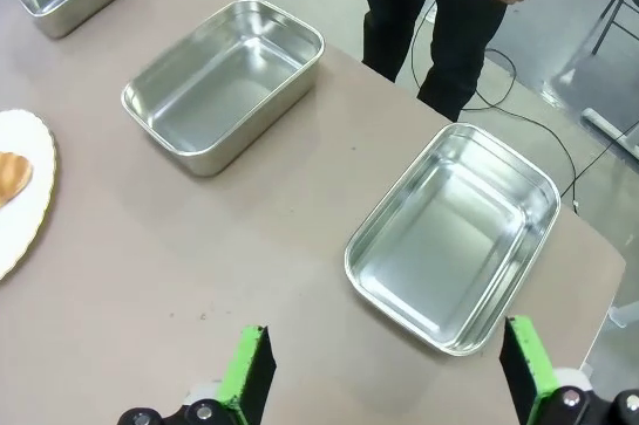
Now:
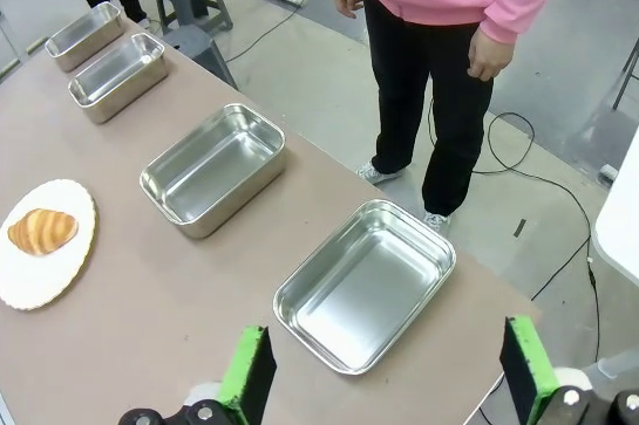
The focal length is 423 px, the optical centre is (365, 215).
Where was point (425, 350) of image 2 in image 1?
[518, 311]
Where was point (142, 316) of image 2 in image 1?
[133, 291]
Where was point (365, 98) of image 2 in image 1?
[335, 27]
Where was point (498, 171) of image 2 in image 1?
[482, 108]
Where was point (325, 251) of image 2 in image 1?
[401, 188]
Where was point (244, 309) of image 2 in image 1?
[282, 272]
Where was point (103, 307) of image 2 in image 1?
[75, 281]
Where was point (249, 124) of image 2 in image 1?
[264, 26]
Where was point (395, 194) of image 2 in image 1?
hidden
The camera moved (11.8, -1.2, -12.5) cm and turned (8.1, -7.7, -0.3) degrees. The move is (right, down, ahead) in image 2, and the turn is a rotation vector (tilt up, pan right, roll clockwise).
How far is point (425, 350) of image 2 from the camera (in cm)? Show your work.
In image 1: (518, 311)
Lens distortion: too large to triangulate
Depth by eye ≈ 44.7 cm
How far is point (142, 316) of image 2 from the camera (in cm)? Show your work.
In image 1: (133, 291)
Lens distortion: too large to triangulate
Depth by eye ≈ 46.5 cm
